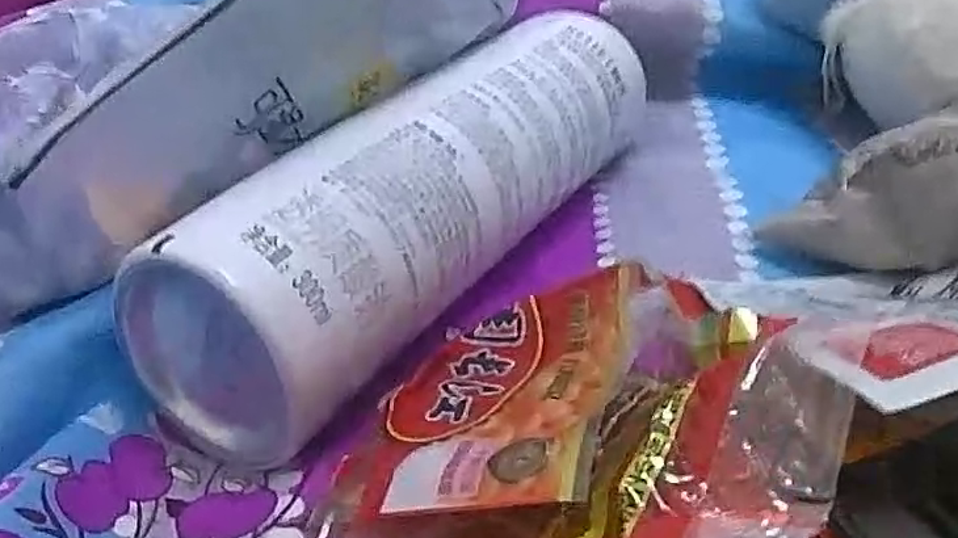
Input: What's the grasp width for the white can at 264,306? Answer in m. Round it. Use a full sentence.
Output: A gripper closing on the white can at 264,306 needs an opening of about 0.05 m.
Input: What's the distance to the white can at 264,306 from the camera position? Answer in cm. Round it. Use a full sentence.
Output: The white can at 264,306 appears at a camera distance of 19 cm.
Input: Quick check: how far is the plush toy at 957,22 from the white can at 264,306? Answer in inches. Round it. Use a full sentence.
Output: Taking depth into account, the plush toy at 957,22 and the white can at 264,306 are 9 in apart.
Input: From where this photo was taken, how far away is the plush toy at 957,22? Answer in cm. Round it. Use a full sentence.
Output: The distance from the camera to the plush toy at 957,22 is 30 cm.
